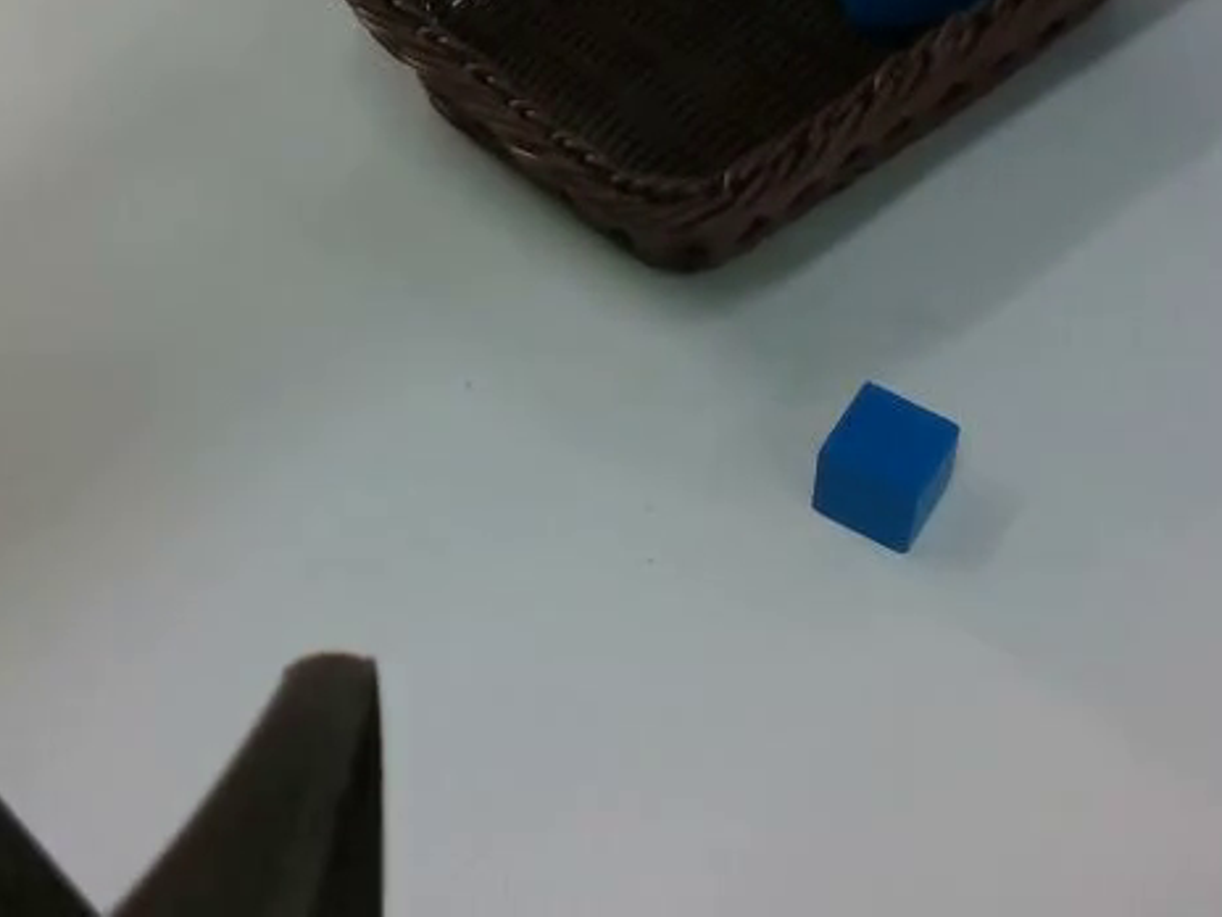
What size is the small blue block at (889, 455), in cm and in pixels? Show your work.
Real span ≈ 4.0 cm
Edge pixels: (852, 531), (916, 403)
Apparent span = sqrt((916 - 852)^2 + (531 - 403)^2) = 143 px
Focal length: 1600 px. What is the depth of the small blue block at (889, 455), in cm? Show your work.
Distance from the camera = focal length * real span / apparent span = 1600 * 4.0 / 143 = 44.8 cm
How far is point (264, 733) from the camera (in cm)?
10.2
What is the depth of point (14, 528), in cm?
47.7
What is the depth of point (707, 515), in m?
0.458
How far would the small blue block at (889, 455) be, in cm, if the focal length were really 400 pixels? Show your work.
Distance from the camera = focal length * real span / apparent span = 400 * 4.0 / 143 = 11.2 cm
